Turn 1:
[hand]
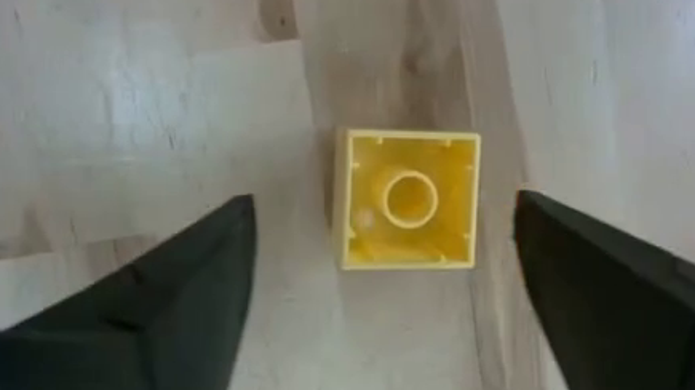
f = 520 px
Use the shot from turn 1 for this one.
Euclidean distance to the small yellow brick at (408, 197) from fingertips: 0.02 metres
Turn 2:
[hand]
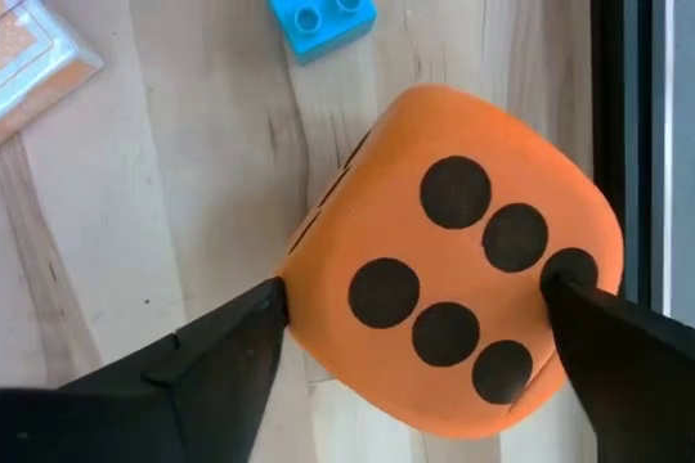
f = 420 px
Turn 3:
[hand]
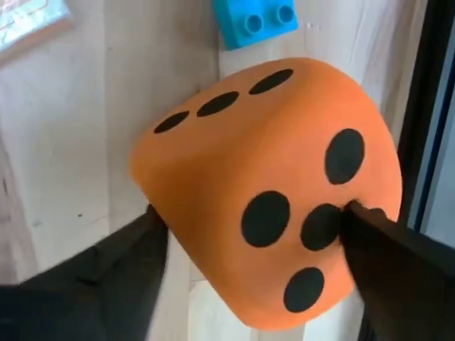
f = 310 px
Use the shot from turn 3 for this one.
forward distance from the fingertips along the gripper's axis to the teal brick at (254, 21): 0.04 metres
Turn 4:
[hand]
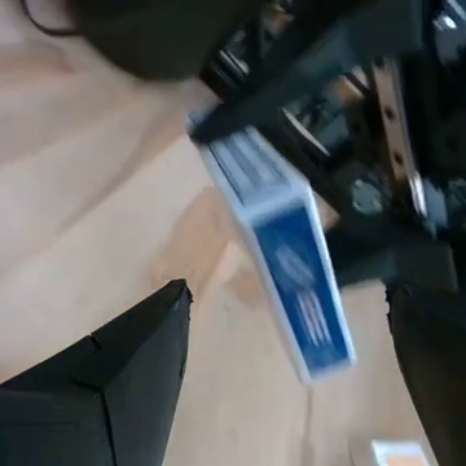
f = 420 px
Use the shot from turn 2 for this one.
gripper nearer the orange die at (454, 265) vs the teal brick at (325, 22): The orange die
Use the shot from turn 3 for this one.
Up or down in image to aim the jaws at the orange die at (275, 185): Up
